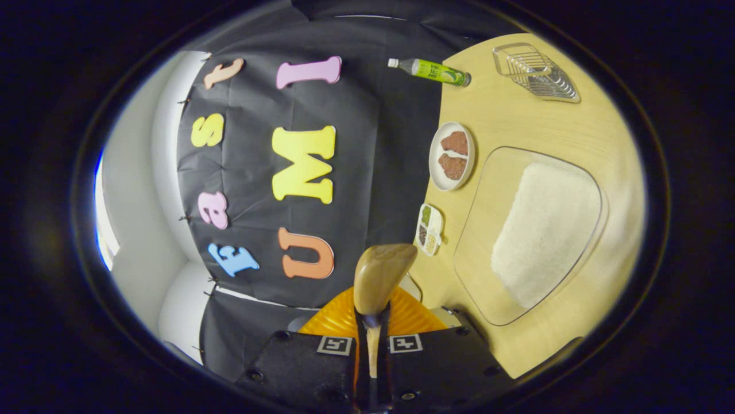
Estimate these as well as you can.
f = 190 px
> Figure out the depth difference between the spot at pixel (316,76) and the closer spot at pixel (481,111)
[m]
Just about 0.234 m.
> Is the spot at pixel (413,82) nearer the camera than the spot at pixel (466,218) is? True or false?
false
> Could you estimate how far the spot at pixel (345,219) is from the camera, in m?
Its depth is about 0.792 m.
> Could you estimate how far the spot at pixel (363,223) is from the camera, in m?
I'd estimate 0.798 m.
> Give the depth of the spot at pixel (308,164) relative to the camera. [m]
Around 0.721 m.
